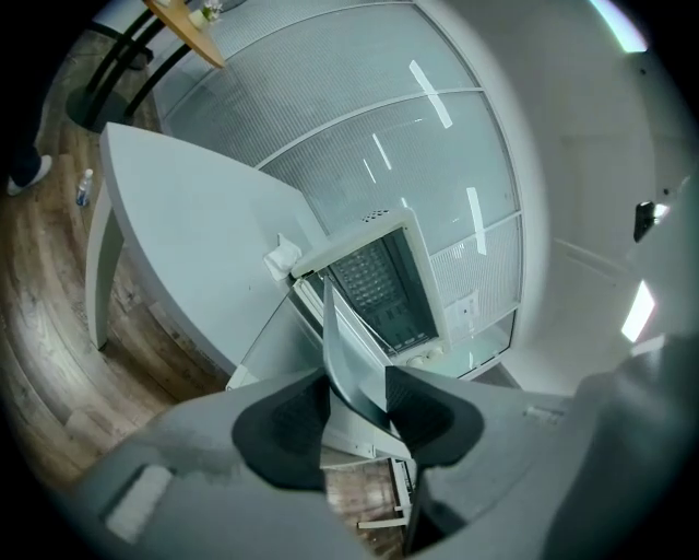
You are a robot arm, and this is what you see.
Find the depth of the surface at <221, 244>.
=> Roughly 18.0 centimetres.
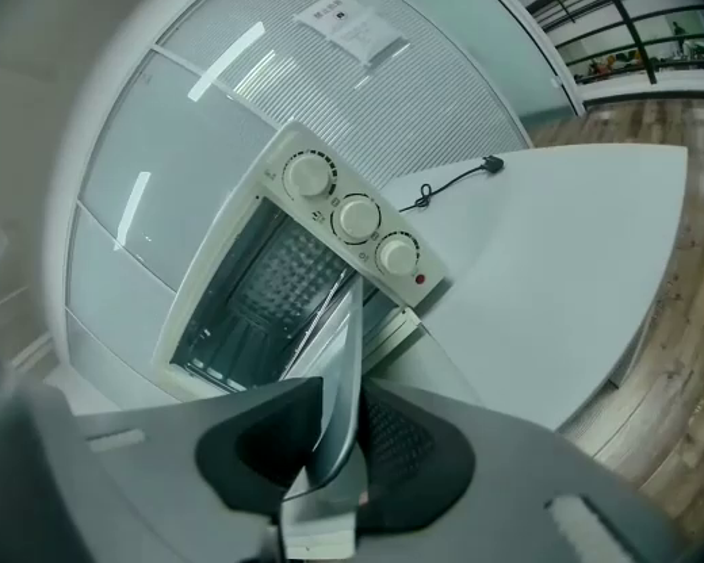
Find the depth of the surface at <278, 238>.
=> Roughly 43.2 centimetres.
